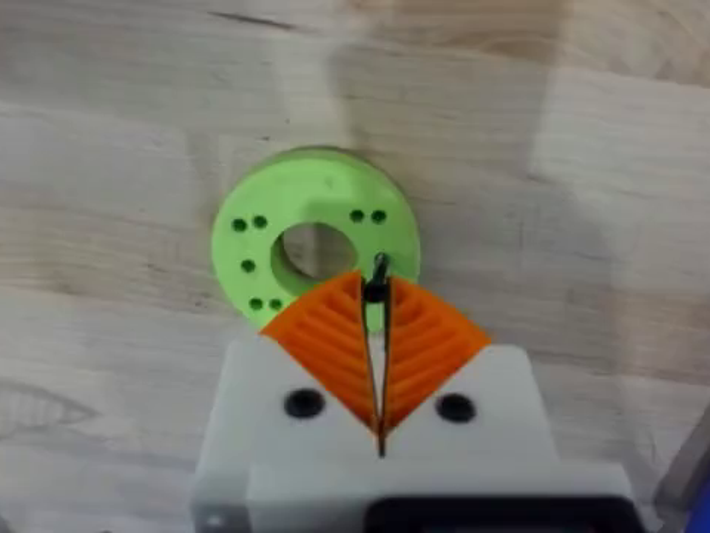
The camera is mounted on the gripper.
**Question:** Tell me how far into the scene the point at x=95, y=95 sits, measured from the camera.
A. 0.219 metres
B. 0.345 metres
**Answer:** A.

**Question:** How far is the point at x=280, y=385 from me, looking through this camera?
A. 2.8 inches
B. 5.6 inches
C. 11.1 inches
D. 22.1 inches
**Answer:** B.

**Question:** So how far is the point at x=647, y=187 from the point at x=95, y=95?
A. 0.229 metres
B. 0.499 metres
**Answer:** A.

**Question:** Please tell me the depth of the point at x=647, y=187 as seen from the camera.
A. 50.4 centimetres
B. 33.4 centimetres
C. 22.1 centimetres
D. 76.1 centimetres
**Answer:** C.

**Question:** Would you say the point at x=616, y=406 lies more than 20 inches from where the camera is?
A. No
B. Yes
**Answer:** A.

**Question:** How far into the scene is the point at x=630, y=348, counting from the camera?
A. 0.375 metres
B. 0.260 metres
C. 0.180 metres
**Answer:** B.

